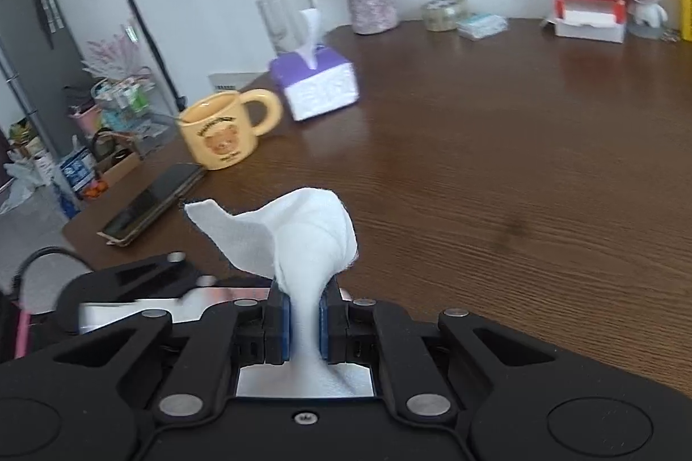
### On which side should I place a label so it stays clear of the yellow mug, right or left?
Right

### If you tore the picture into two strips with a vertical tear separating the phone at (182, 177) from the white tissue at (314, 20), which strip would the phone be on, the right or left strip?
Left

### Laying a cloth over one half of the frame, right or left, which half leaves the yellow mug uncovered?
Right

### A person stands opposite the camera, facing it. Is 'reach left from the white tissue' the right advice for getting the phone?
No

